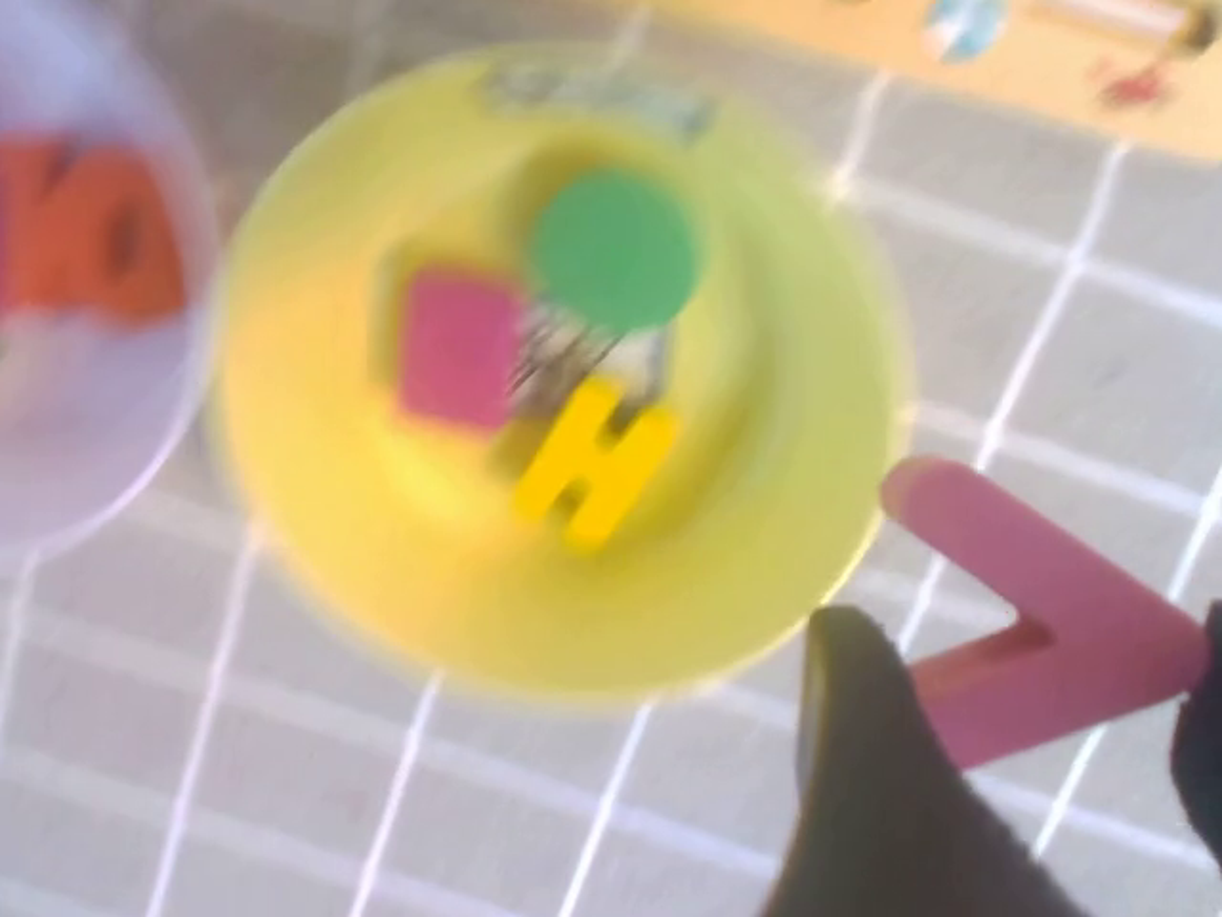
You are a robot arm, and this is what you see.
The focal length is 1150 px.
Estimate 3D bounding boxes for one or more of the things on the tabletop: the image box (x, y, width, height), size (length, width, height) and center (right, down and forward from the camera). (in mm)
- yellow bowl: [214, 48, 693, 651], [117, 114, 44], [-9, -16, 225] mm

